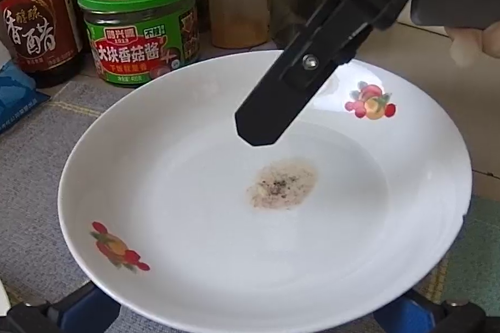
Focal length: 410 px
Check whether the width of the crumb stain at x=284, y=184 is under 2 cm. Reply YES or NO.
NO
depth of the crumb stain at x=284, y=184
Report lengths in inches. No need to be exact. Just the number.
8
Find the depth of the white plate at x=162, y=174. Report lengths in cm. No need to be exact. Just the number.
19
